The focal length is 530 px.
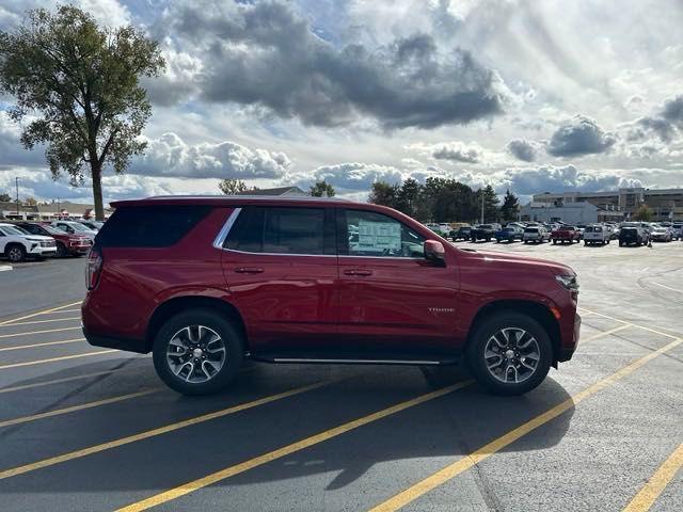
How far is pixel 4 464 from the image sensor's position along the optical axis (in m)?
3.76

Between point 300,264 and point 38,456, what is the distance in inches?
103

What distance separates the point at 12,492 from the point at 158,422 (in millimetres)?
1306

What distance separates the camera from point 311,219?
531 centimetres

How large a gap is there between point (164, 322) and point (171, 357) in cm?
37

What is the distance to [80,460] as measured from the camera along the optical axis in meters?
3.83

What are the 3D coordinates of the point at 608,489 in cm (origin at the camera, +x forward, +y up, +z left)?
(343, -152, -174)

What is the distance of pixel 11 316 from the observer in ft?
32.0

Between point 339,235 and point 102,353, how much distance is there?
3.87 metres

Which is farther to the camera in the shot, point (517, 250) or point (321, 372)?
point (517, 250)

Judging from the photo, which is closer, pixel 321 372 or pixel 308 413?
pixel 308 413

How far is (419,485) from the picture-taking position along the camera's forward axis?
3.46 meters

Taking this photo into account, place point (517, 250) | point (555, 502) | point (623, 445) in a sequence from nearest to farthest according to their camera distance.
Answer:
point (555, 502) → point (623, 445) → point (517, 250)

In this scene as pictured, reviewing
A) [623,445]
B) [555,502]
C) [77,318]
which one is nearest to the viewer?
[555,502]

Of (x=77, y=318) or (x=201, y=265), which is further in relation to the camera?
(x=77, y=318)

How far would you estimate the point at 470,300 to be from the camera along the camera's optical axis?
513cm

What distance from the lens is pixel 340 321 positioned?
511 cm

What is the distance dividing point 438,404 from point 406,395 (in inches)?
15.5

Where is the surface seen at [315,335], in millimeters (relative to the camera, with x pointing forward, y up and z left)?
(5164, -780, 257)

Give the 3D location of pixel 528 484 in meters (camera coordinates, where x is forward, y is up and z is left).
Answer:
(3.49, -1.52, -1.24)

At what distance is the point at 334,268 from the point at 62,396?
118 inches

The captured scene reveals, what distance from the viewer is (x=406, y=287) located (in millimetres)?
5094

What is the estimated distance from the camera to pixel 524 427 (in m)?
4.49
